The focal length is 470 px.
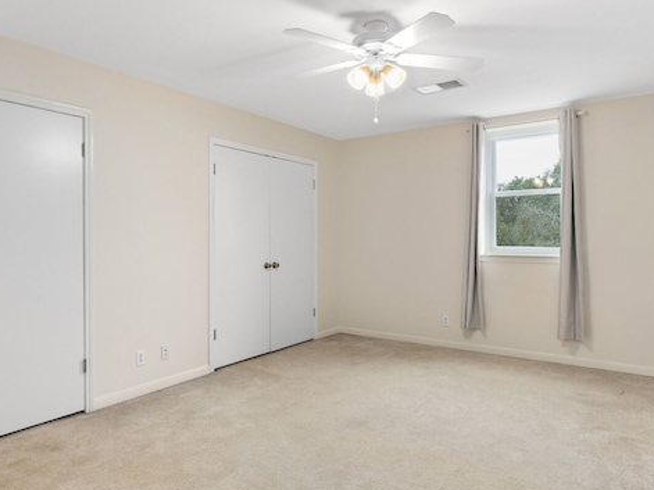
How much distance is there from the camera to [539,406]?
11.5 ft

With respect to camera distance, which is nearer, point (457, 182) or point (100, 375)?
point (100, 375)

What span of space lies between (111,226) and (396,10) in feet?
8.16

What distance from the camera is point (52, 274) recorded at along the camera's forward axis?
10.3 ft

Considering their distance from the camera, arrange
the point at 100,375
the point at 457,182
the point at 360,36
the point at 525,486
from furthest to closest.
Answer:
1. the point at 457,182
2. the point at 100,375
3. the point at 360,36
4. the point at 525,486

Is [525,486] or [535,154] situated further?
[535,154]

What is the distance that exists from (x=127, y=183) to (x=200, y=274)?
1.05m

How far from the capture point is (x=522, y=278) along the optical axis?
4876 mm

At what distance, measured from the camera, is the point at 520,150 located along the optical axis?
5011 millimetres

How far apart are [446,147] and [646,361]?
2.80m

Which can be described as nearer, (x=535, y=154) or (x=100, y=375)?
(x=100, y=375)

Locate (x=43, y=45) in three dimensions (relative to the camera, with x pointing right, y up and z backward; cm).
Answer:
(-186, 131, -305)

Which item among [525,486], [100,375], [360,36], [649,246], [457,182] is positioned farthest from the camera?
[457,182]

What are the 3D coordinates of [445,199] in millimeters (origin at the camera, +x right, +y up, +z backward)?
(1317, 516, -5321)

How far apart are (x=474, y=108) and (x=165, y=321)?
3.51 m

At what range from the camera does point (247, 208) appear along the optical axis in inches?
187

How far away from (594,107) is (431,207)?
1.83 meters

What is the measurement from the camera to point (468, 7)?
2.61 meters

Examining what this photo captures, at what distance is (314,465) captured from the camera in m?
2.57

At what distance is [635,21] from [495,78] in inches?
43.0

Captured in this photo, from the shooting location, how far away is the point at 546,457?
8.83ft

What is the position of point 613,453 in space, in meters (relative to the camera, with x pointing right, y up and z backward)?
(1.63, -1.18, -2.74)

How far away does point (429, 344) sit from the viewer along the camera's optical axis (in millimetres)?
5432
